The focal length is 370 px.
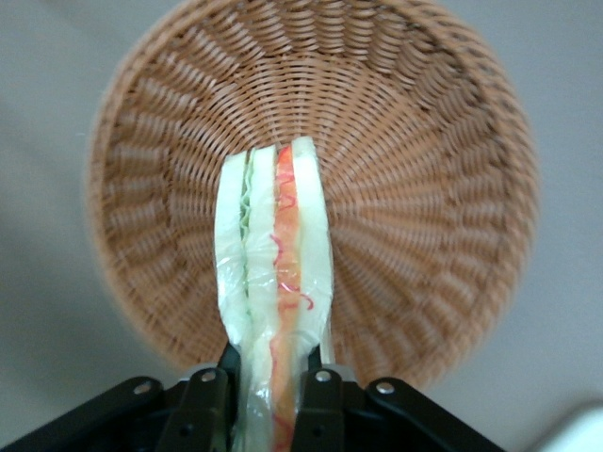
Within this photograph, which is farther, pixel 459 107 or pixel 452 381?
pixel 452 381

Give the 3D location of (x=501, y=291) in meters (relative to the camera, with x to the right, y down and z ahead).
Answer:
(0.127, 0.039, 0.234)

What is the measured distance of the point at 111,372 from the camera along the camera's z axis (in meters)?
0.330

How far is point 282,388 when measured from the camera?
12.5 cm

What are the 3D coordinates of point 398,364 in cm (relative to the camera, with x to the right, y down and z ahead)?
(6.6, 9.4, 25.6)

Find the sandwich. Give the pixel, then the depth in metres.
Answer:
(274, 273), 0.142 metres

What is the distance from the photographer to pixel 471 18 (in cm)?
25.9

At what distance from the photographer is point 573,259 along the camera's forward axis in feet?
0.933

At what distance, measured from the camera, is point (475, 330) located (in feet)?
0.785

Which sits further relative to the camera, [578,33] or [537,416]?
[537,416]

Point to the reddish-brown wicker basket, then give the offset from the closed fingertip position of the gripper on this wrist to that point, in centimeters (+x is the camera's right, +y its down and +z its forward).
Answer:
(424, 208), offset (10.1, -6.9, 10.5)

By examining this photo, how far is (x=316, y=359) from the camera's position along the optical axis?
131 mm

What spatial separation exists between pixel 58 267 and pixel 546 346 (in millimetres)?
417

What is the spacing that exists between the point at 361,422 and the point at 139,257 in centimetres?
21.4

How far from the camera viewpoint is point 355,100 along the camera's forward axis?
0.263m

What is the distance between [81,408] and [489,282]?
0.230 m

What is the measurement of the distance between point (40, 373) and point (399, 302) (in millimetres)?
330

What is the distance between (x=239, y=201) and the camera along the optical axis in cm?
15.5

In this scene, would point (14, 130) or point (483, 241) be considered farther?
point (14, 130)
